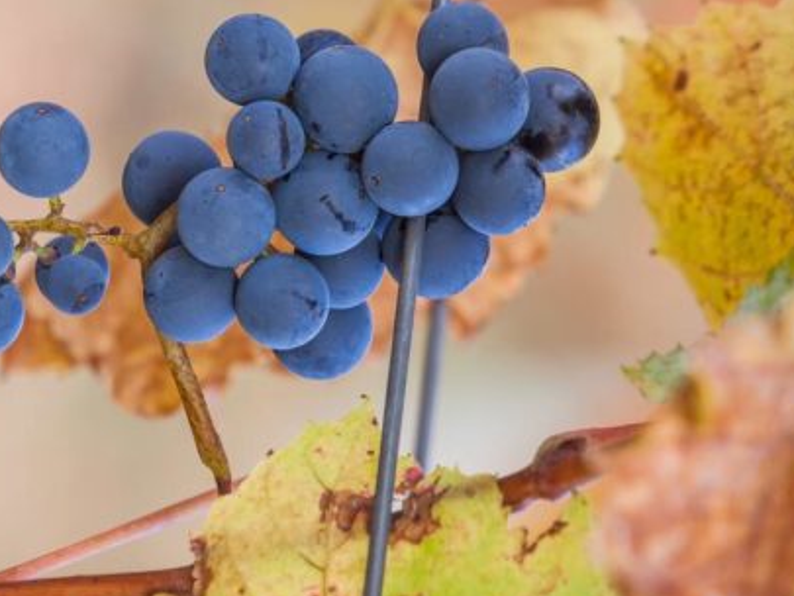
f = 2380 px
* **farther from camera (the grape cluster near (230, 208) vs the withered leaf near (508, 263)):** the withered leaf
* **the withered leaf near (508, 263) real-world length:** 12.5 centimeters
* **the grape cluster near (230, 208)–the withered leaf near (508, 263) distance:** 14.3 centimeters
